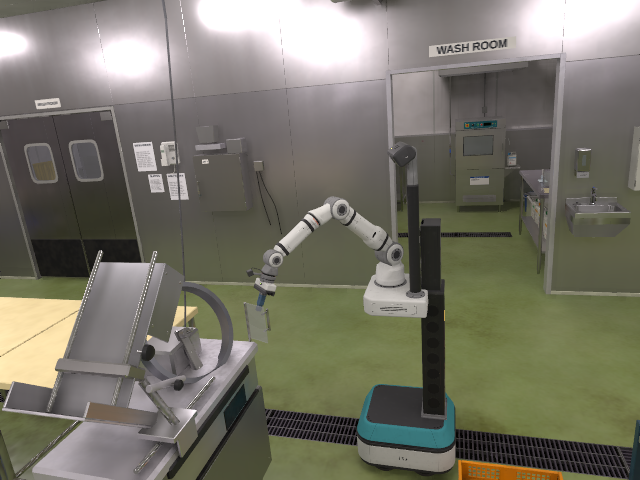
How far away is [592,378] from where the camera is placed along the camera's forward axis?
3.087 metres

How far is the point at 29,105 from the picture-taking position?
5.261 metres

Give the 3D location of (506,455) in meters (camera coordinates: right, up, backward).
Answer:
(1.007, -1.163, -2.508)

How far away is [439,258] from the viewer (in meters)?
2.194

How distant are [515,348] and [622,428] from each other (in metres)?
0.949

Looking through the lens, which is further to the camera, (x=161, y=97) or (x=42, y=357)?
(x=161, y=97)

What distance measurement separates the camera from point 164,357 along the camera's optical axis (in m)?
1.823

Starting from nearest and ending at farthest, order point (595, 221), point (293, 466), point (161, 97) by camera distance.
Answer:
point (293, 466) < point (595, 221) < point (161, 97)

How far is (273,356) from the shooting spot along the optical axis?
3694 mm

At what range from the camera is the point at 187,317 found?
2.614 metres

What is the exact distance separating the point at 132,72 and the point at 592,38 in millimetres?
4255

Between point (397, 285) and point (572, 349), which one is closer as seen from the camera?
point (397, 285)

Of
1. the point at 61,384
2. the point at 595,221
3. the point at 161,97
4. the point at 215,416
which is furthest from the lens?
the point at 161,97

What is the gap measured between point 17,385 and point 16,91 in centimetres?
513.4

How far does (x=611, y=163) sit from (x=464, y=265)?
182.8 centimetres

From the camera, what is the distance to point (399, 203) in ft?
27.754

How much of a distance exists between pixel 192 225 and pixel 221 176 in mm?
793

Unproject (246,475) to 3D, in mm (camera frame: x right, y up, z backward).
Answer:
(-313, -1003, -1979)

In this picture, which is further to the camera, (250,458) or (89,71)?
(89,71)

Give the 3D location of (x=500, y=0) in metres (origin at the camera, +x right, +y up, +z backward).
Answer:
(1.465, 1.943, -3.769)

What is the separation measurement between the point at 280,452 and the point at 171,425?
136.6 centimetres

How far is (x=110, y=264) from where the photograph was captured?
1612 mm

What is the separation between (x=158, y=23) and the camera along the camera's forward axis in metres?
4.579
